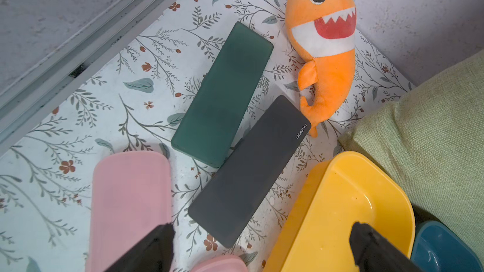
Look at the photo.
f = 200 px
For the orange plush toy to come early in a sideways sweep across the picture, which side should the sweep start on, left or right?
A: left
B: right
B
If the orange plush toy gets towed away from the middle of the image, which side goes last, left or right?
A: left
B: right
A
